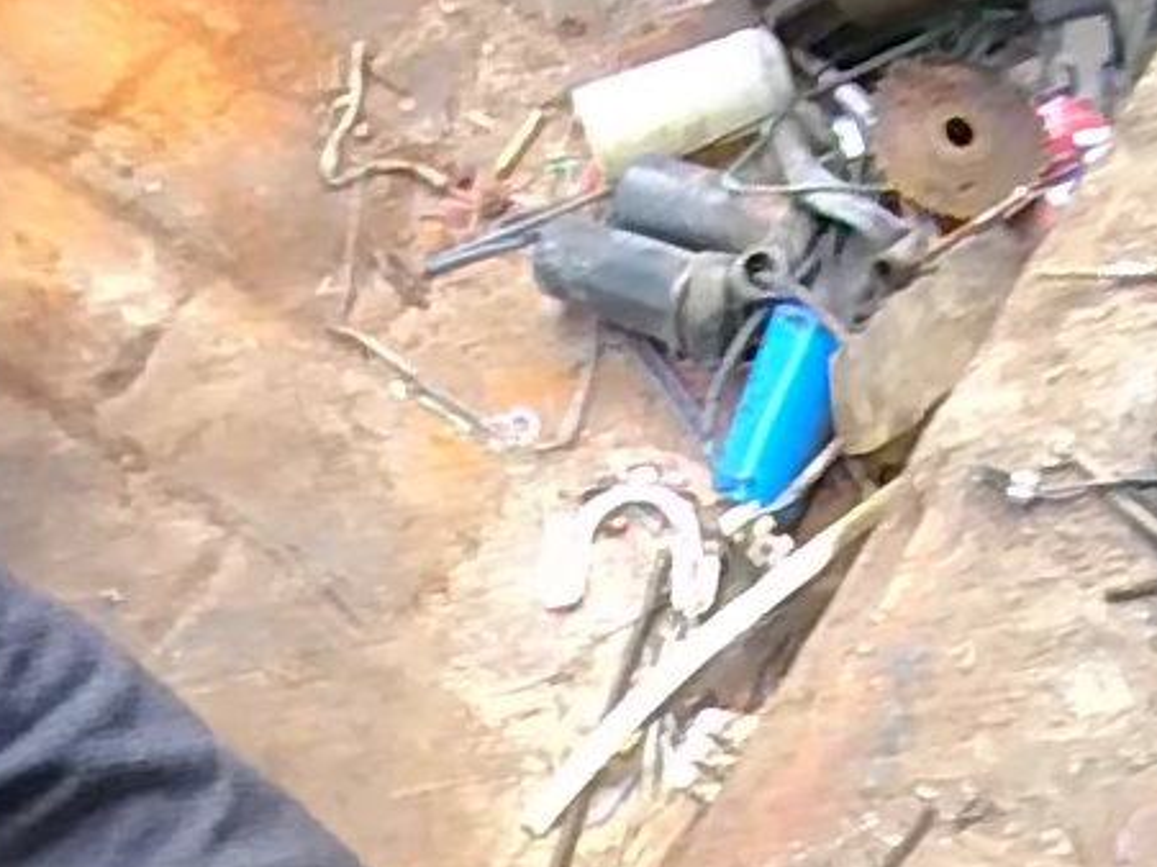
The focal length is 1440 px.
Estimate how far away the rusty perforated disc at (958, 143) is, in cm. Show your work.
Edge pixels: (869, 142), (1047, 142)
Actual span ≈ 9.7 cm
Span in the image = 1047 − 869 = 178 px
Depth = focal length × actual span ÷ span in the image = 1440 × 9.7 ÷ 178 = 78.5 cm
